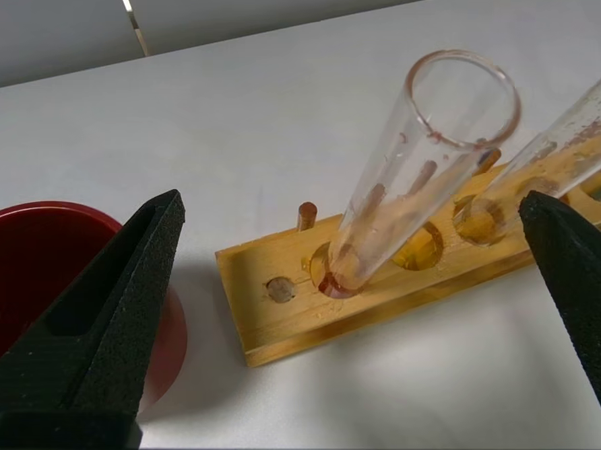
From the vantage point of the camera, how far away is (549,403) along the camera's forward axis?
0.23 meters

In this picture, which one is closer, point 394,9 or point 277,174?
point 277,174

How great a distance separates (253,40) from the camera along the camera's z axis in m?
0.31

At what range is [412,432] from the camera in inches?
8.65

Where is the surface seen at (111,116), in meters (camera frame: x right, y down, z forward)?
(-0.121, -0.070, 0.282)

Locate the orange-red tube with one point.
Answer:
(429, 161)

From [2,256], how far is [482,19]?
1.129 ft

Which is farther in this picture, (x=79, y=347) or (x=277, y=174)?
(x=277, y=174)

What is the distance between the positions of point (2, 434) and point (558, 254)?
113mm

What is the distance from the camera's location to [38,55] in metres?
0.28

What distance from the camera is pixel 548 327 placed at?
9.52 inches

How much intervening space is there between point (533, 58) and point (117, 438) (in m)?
0.36

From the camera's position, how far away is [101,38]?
286 mm

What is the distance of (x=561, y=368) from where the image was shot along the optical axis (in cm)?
23.3

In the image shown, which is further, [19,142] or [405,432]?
[19,142]

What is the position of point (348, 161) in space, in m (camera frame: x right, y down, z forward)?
(0.031, -0.041, 0.276)

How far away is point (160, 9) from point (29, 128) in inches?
4.40

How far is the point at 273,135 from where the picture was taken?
11.05 inches
